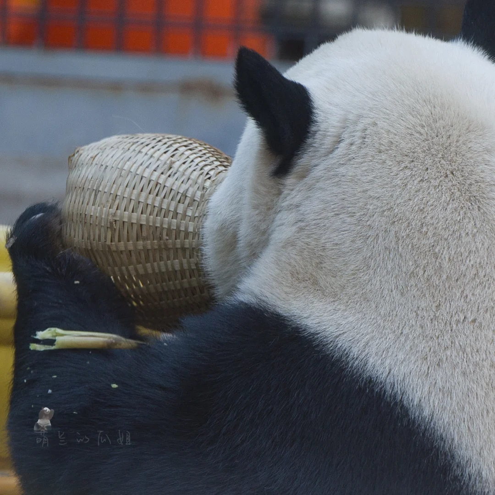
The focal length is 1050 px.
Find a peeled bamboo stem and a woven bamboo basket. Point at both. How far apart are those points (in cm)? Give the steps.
Peeled bamboo stem: pixel (82, 340), depth ≈ 111.6 cm
Woven bamboo basket: pixel (145, 218), depth ≈ 117.6 cm
Offset in the image plane ≈ 14.5 cm
Depth offset = 117.6 - 111.6 = 6.0 cm
Distance = √(offset in the image plane² + depth offset²) = √(14.5² + 6.0²) = 15.7 cm
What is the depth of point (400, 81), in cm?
105.1
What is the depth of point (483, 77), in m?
1.073
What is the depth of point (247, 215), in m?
1.097
